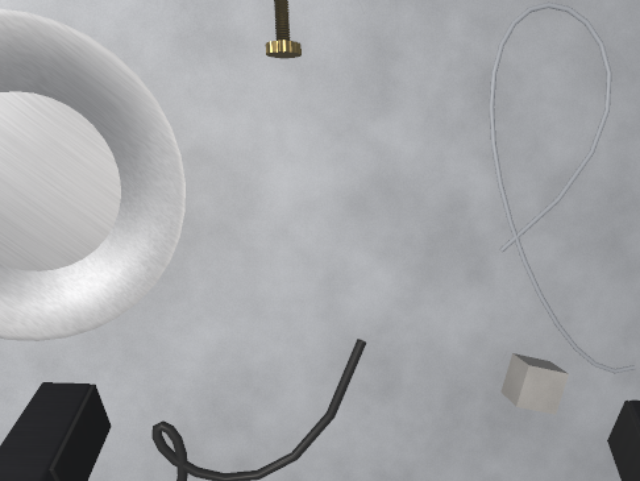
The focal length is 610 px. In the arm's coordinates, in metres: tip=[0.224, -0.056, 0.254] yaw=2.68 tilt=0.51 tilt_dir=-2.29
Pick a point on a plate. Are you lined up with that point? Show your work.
Plate: at (57, 179)
Where the gripper would land: (304, 248)
Error right in the image ~ -0.136 m
Error up in the image ~ 0.035 m
Image right, in the arm's axes = (cos(yaw), sin(yaw)) = (cos(2.68), sin(2.68)) = (-0.895, 0.445)
Image up, in the arm's axes = (-sin(yaw), cos(yaw)) = (-0.445, -0.895)
Move = error right * image right + error up * image up = -0.136 * (-0.895, 0.445) + 0.035 * (-0.445, -0.895) = (0.106, -0.092) m
Goal = tip + move = (0.224, -0.056) + (0.106, -0.092) = (0.330, -0.148) m
Distance to move = sqrt(0.106**2 + (-0.092)**2) = 0.140 m
Lined up (within 0.02 m)? 0.140 >= 0.02, so no
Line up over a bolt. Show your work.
Bolt: at (282, 34)
Where the gripper would land: (304, 248)
Error right in the image ~ -0.013 m
Error up in the image ~ 0.116 m
Image right, in the arm's axes = (cos(yaw), sin(yaw)) = (cos(2.68), sin(2.68)) = (-0.895, 0.445)
Image up, in the arm's axes = (-sin(yaw), cos(yaw)) = (-0.445, -0.895)
Move = error right * image right + error up * image up = -0.013 * (-0.895, 0.445) + 0.116 * (-0.445, -0.895) = (-0.040, -0.110) m
Goal = tip + move = (0.224, -0.056) + (-0.040, -0.110) = (0.184, -0.166) m
Distance to move = sqrt((-0.040)**2 + (-0.110)**2) = 0.117 m
Lined up to begin with (within 0.02 m)? 0.117 >= 0.02, so no
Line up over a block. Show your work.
Block: at (533, 384)
Where the gripper would land: (304, 248)
Error right in the image ~ 0.143 m
Error up in the image ~ -0.079 m
Image right, in the arm's axes = (cos(yaw), sin(yaw)) = (cos(2.68), sin(2.68)) = (-0.895, 0.445)
Image up, in the arm's axes = (-sin(yaw), cos(yaw)) = (-0.445, -0.895)
Move = error right * image right + error up * image up = 0.143 * (-0.895, 0.445) + (-0.079) * (-0.445, -0.895) = (-0.093, 0.134) m
Goal = tip + move = (0.224, -0.056) + (-0.093, 0.134) = (0.131, 0.078) m
Distance to move = sqrt((-0.093)**2 + 0.134**2) = 0.163 m
Lined up to begin with (within 0.02 m)? 0.163 >= 0.02, so no
